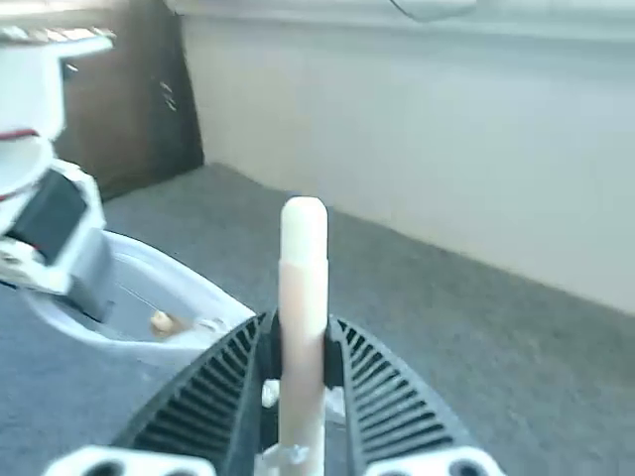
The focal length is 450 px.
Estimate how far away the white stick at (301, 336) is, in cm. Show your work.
Physical size ~ 1.1 cm
Endpoints: (282, 336), (322, 336)
Apparent size = 322 - 282 = 40 px
Distance = focal length * physical size / apparent size = 450 * 1.1 / 40 = 12.4 cm
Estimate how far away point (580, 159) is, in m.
0.40
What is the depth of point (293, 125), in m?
0.62
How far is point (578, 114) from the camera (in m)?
0.39
